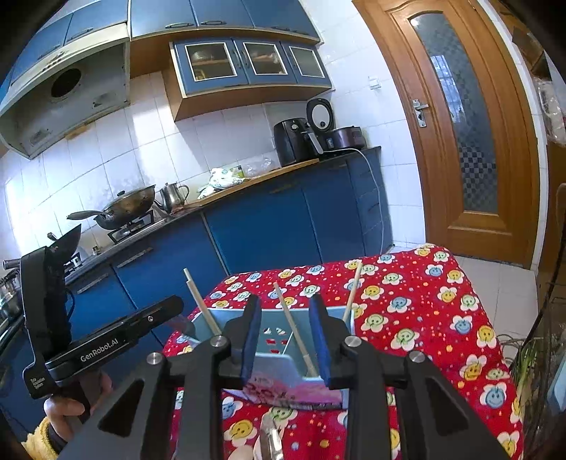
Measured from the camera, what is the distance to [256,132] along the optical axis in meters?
1.323

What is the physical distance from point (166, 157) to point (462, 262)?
1946 millimetres

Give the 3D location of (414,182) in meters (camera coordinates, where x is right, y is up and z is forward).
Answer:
(0.878, 0.423, 1.222)

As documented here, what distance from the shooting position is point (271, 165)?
3.778 feet

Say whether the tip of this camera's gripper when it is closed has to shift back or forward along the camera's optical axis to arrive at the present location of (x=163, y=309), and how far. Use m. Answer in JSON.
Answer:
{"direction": "forward", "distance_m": 0.033}

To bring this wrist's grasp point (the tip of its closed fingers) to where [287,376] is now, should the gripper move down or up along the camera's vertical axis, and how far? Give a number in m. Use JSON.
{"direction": "down", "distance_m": 0.084}

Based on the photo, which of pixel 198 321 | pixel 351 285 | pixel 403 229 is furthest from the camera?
pixel 403 229

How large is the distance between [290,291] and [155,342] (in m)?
0.620

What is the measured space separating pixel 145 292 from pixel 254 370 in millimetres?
645

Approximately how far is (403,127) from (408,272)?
121.1cm

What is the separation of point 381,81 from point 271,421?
1645 mm

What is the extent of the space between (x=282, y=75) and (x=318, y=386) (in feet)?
4.792

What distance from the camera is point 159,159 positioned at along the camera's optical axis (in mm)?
1011

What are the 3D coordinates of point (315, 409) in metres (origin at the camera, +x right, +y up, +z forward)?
(0.036, -0.187, 0.194)

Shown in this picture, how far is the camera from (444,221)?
1137 mm

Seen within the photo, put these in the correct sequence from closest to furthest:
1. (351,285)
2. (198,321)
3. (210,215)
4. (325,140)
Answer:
(198,321)
(351,285)
(210,215)
(325,140)

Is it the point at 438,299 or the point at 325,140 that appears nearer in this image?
the point at 438,299

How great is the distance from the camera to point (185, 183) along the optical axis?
1123mm

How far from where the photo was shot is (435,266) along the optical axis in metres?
0.342

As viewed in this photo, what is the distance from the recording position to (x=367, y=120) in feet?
4.140

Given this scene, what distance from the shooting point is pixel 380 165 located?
4.488ft

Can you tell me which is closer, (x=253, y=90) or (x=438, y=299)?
(x=438, y=299)

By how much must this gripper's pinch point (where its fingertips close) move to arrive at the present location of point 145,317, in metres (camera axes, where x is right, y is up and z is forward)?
(-0.113, -0.022, 0.014)

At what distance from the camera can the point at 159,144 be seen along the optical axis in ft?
3.263

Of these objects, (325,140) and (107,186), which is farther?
(325,140)

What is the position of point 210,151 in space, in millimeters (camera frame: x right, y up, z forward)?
(-444, 569, 1179)

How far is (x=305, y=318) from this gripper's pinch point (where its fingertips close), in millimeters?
102
